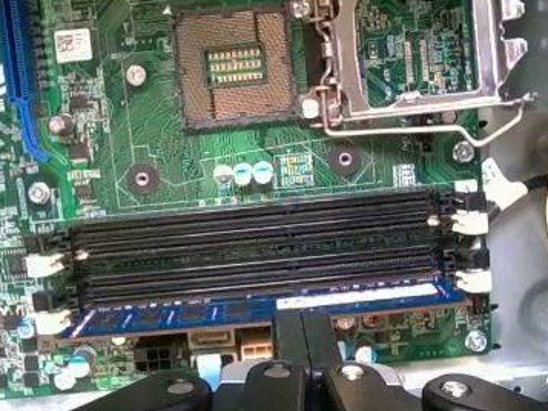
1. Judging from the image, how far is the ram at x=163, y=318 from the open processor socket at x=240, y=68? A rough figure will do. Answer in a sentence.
It comes to 92mm.
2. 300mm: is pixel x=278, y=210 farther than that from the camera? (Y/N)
N
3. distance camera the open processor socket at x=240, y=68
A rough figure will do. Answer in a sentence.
That's 217mm.
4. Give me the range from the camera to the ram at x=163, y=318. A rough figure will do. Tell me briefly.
210mm or so.
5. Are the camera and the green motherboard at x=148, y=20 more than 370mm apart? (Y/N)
N
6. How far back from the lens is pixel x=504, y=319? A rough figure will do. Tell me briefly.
Maybe 246mm.
